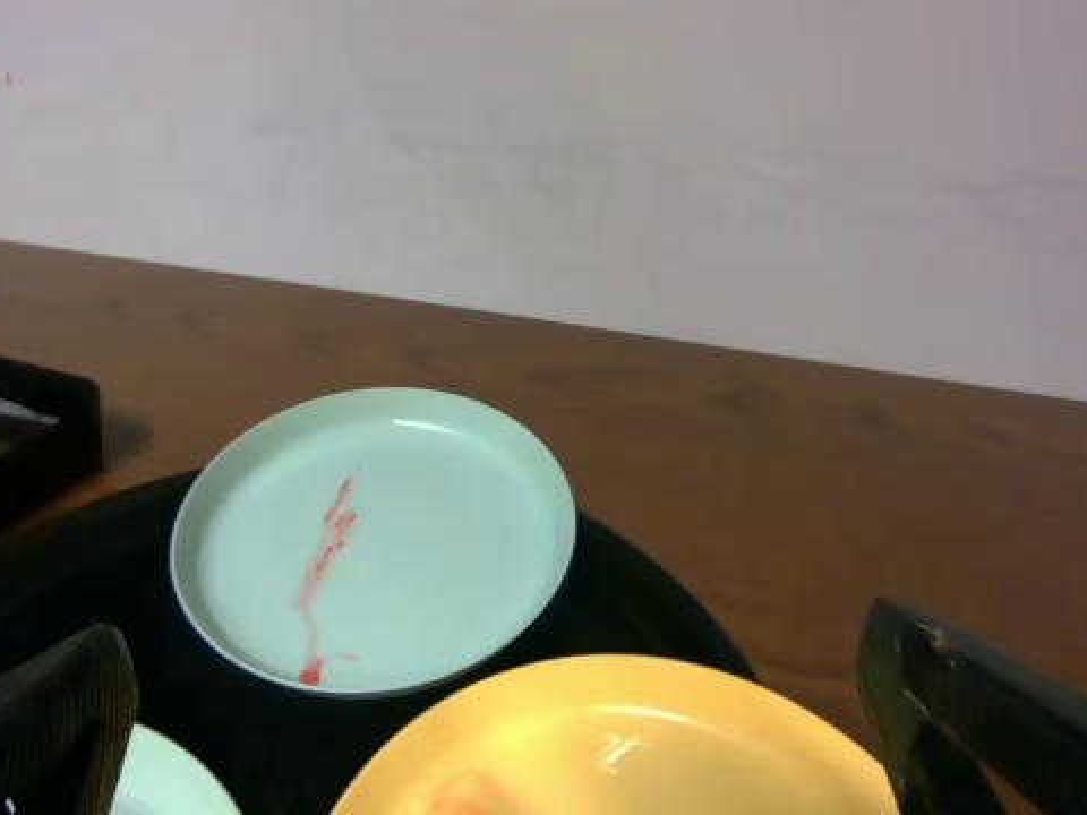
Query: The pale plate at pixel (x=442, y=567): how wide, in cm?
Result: 17.8 cm.
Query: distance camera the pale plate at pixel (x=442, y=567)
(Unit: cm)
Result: 33.6 cm.
